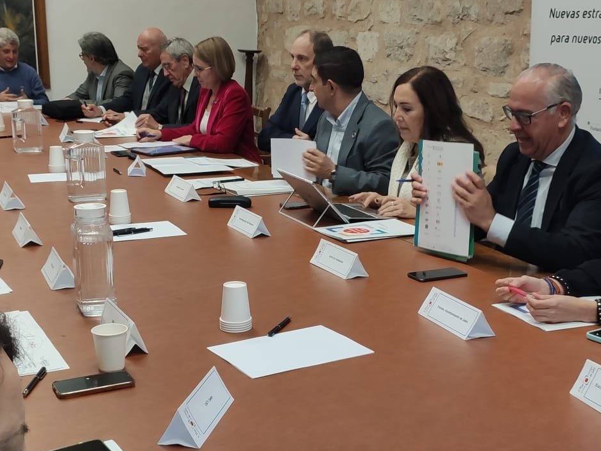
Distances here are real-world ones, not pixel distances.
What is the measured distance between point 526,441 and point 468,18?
4202mm

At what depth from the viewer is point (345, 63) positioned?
4.22 meters

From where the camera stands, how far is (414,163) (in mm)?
3769

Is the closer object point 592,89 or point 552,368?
point 552,368

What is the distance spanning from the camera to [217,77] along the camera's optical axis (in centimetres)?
520

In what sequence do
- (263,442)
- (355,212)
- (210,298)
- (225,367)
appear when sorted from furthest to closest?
(355,212) > (210,298) > (225,367) > (263,442)

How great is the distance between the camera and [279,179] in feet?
13.0

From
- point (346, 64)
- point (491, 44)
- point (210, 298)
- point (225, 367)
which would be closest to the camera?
point (225, 367)

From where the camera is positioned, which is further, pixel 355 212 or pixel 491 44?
pixel 491 44

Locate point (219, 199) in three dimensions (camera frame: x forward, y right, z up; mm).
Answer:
(3437, -304, 97)

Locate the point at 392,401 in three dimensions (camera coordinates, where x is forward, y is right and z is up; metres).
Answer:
(1.70, 0.17, -0.33)

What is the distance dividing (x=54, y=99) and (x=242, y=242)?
5469 millimetres

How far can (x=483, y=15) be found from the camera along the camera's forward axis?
5.27m

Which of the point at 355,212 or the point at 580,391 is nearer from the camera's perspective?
the point at 580,391

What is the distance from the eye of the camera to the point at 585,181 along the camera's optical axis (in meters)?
2.87

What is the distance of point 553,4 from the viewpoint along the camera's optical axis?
453 cm

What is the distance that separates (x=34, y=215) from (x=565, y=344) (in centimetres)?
196

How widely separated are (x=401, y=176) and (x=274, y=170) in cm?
52

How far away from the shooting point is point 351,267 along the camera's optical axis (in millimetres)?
2502

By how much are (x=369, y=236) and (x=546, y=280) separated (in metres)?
0.75

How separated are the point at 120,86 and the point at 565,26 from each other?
3681 mm

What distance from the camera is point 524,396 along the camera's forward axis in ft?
5.67

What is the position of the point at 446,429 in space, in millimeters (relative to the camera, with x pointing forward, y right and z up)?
(1585, 253, -355)
